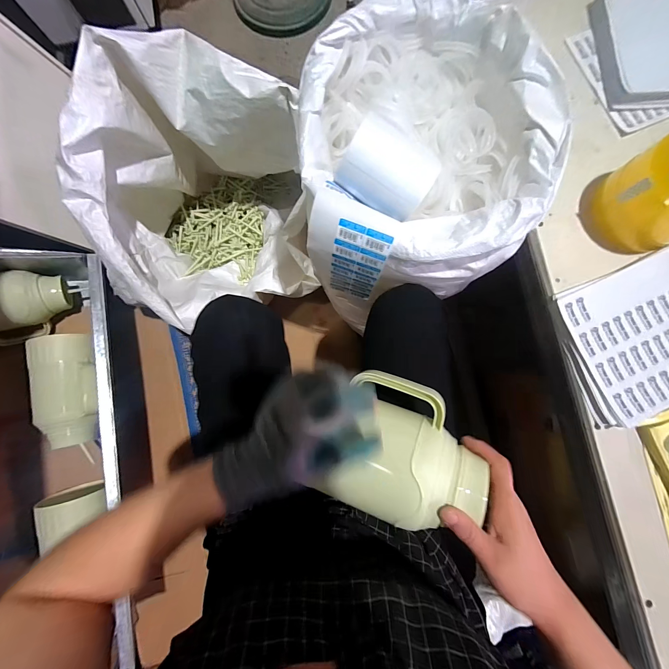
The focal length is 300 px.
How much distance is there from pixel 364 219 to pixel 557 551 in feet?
2.816

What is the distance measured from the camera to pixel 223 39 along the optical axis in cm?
125.7

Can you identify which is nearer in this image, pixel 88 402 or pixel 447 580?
pixel 447 580

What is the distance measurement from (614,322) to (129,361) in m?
1.134

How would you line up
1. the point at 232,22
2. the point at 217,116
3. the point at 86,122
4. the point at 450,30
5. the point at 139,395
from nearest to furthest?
the point at 450,30
the point at 86,122
the point at 217,116
the point at 139,395
the point at 232,22

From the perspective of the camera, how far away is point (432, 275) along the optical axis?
0.430m

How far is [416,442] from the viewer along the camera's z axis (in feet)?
1.046

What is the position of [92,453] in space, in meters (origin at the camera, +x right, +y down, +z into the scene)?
(-0.588, 0.288, 0.717)

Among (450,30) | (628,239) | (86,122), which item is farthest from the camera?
(86,122)

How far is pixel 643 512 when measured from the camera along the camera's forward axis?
42.0 centimetres

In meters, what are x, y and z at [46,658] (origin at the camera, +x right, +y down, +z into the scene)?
(-0.221, 0.249, 0.227)

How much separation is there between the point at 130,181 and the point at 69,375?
0.479 metres

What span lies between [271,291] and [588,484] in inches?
27.45

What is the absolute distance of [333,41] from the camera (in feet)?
1.264

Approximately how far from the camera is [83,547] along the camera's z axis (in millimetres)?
274

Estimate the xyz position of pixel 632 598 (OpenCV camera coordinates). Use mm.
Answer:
(420, 372, 416)

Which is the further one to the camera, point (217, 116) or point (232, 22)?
point (232, 22)

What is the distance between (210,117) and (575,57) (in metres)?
0.710

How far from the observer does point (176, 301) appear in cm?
82.4

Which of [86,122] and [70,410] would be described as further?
[70,410]

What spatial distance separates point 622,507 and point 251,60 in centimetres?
179.0

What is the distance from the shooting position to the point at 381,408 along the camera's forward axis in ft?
1.168

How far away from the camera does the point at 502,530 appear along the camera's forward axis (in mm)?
292
